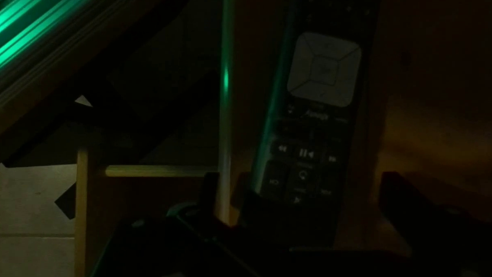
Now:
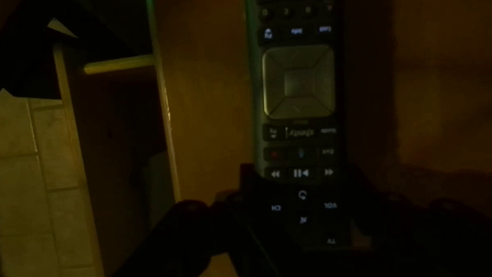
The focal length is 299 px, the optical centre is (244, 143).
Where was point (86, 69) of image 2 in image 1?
[107, 171]
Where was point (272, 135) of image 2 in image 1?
moved
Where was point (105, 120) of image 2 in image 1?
[111, 217]
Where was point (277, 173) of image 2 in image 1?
moved
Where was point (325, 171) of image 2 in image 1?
moved
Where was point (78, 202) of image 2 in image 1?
[29, 251]
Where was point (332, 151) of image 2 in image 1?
moved
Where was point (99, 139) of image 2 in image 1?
[103, 240]
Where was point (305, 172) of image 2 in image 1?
moved
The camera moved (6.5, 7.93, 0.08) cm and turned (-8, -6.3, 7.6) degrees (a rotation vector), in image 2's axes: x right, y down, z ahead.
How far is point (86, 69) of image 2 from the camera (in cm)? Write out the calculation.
Match in image 1: (107, 171)
Lens distortion: small
Without the rotation = (107, 171) rotated by (8, 6.3, -7.6) degrees = (148, 144)
Disparity in y = 144 − 69 = 75 px
Pixels from centre = 144 − 143 = 1 px
Depth = (focal length × move down − pixels from centre × move ahead) / disparity = (299 × 7.93 − 1 × 0.08) / 75 = (2371.07 − 0.08) / 75 = 2370.99 / 75 = 31.6 cm
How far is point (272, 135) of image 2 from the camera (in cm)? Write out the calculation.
Match in image 1: it moved, so can't triangulate
Depth by eye ≈ 14.4 cm
